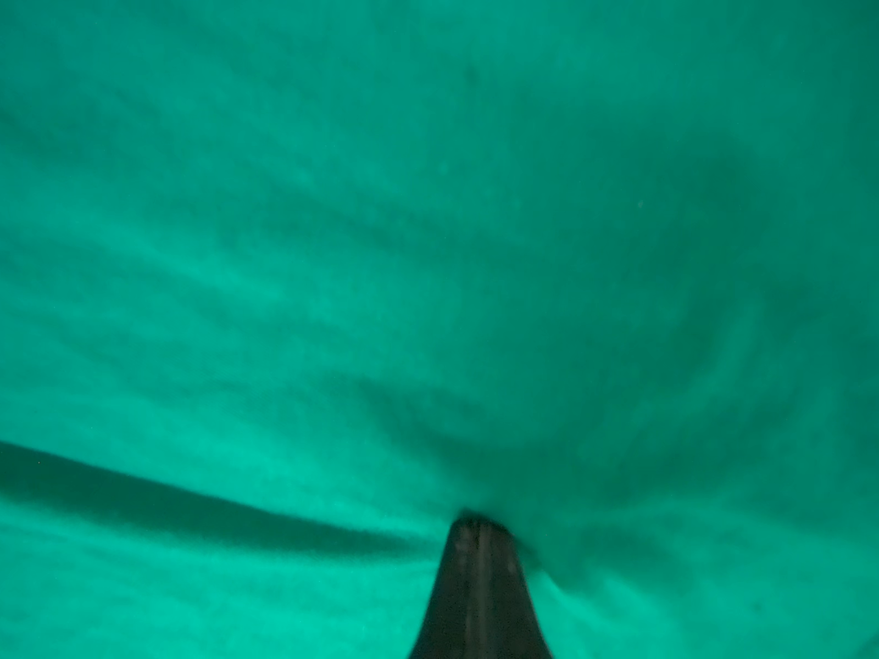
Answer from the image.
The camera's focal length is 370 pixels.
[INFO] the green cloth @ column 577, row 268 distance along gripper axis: 0.7 cm
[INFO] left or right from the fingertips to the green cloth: right
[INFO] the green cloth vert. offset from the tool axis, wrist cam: up 6.5 cm
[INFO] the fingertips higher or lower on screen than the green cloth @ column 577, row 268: lower
